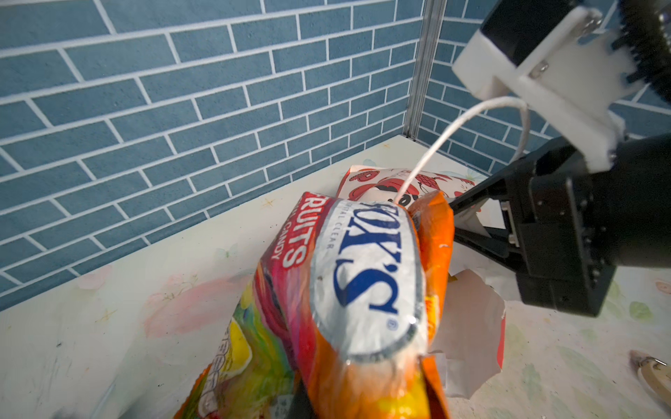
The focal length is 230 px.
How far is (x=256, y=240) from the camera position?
45.2 cm

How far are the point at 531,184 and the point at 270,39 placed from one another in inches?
18.26

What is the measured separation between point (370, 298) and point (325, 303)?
14 mm

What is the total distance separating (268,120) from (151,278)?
0.350 m

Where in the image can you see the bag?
[377,179]

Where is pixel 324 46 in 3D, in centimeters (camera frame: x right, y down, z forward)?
(-0.5, -34.2, 47.0)

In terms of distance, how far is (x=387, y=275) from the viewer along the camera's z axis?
0.071 metres

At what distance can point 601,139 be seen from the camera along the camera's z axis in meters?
0.100

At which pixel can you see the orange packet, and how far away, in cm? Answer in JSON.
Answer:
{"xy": [362, 290], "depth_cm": 6.8}

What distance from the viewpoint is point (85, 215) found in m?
0.394

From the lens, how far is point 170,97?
0.377m

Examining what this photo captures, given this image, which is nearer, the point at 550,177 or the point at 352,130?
the point at 550,177

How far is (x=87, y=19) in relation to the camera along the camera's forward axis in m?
0.293

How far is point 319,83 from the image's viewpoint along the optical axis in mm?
505

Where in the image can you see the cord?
(435, 145)

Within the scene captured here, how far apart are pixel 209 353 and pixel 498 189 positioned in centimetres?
36.8

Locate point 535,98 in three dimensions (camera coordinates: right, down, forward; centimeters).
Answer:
(9.9, -5.8, 11.1)

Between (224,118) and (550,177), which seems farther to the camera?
(224,118)

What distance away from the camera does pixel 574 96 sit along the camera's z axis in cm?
10.5

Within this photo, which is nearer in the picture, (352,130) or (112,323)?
(112,323)
